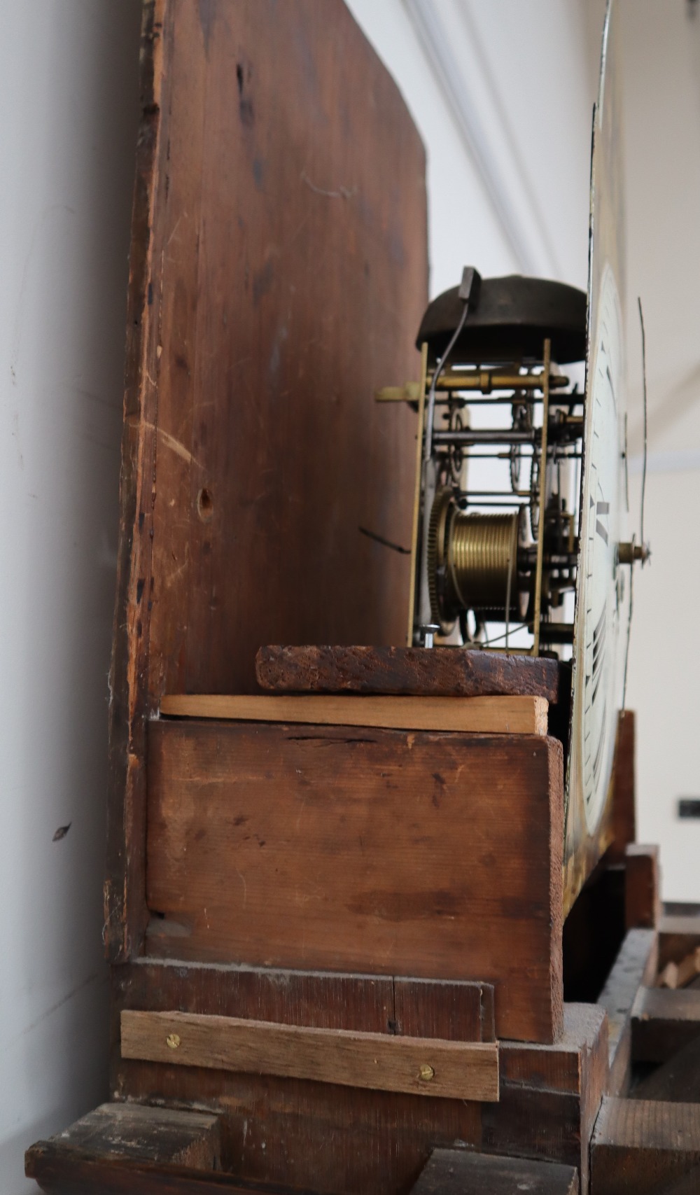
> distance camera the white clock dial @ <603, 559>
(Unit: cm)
88.7
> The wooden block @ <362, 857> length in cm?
18.6
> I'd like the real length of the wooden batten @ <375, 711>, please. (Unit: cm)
17.3
